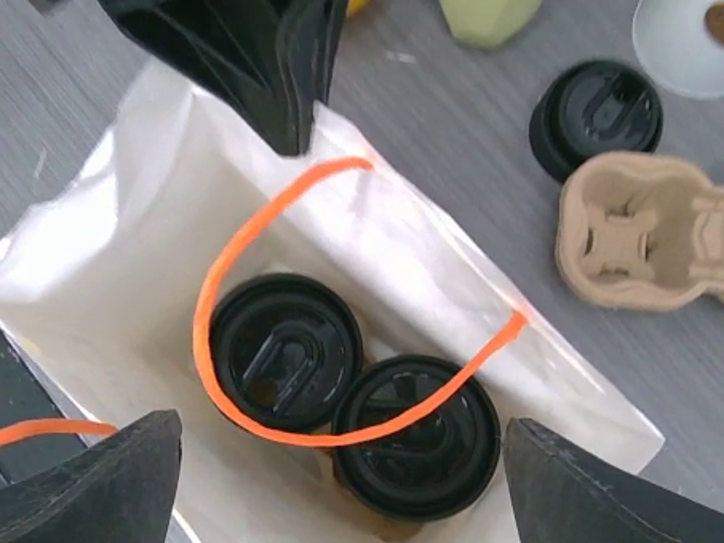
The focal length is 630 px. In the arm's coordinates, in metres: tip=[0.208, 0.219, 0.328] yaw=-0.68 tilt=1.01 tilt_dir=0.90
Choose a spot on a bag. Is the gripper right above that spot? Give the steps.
Bag: pixel (95, 283)
Going straight down, the gripper lands at: (347, 437)
Error right in the picture: about -0.104 m
Error up in the picture: about 0.061 m
Picture right, in the arm's axes = (cos(yaw), sin(yaw)) = (cos(-0.68), sin(-0.68)) = (0.778, -0.629)
Picture up, in the arm's axes = (-sin(yaw), cos(yaw)) = (0.629, 0.778)
Move = error right * picture right + error up * picture up = -0.104 * (0.778, -0.629) + 0.061 * (0.629, 0.778) = (-0.043, 0.113) m
Target = tip + move = (0.208, 0.219) + (-0.043, 0.113) = (0.165, 0.332) m
Distance to move = sqrt((-0.043)^2 + 0.113^2) = 0.121 m
Lined up (within 0.02 m)? 0.121 >= 0.02, so no
